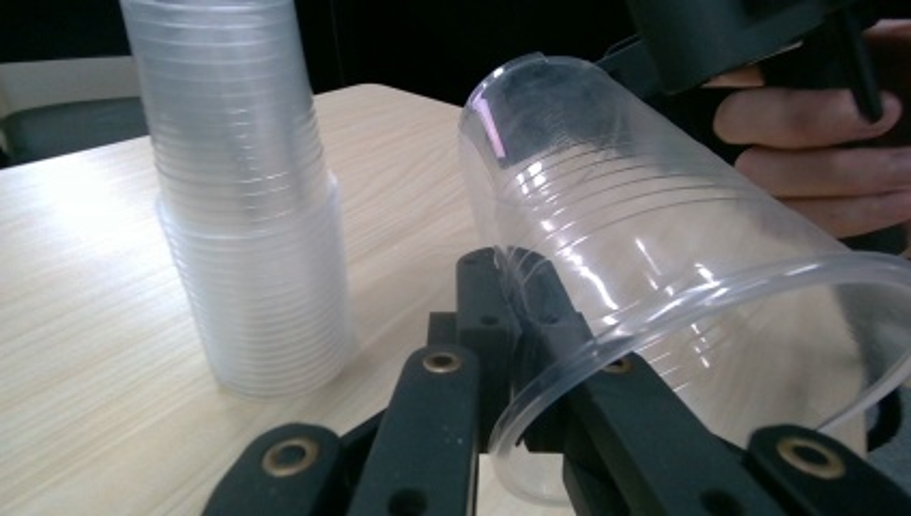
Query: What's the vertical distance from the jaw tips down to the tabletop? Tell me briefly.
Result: To bring its tips level with the tabletop, the hand must descend 118 mm.
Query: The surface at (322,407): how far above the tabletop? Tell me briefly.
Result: The surface at (322,407) is 0 mm above the tabletop.
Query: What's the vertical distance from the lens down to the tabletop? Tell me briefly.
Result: The lens's height over the tabletop is 189 mm.
